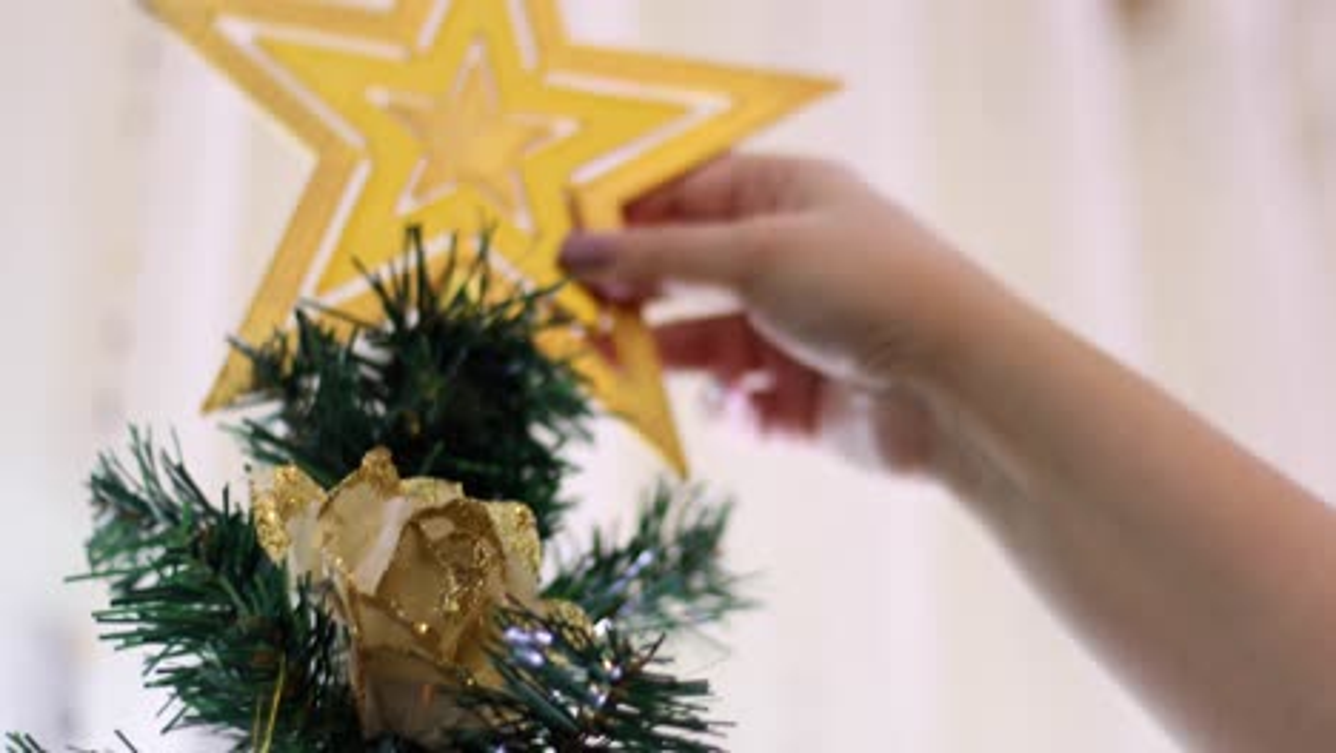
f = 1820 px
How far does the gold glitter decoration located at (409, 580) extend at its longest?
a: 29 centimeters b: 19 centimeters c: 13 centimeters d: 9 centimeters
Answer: d
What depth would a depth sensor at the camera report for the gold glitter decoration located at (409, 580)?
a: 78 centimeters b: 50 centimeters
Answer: b
